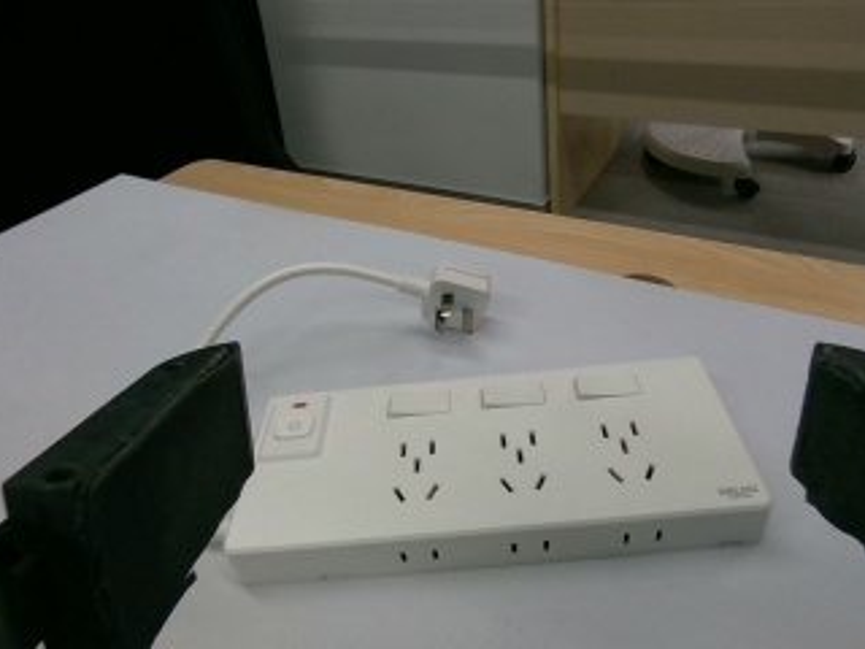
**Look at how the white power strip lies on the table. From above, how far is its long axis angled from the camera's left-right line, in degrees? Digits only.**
1

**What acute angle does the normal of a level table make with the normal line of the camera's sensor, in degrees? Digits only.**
52

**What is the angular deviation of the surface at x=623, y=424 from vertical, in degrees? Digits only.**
89

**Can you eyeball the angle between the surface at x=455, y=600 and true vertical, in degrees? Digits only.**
90

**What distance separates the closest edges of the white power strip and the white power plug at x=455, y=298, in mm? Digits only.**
56

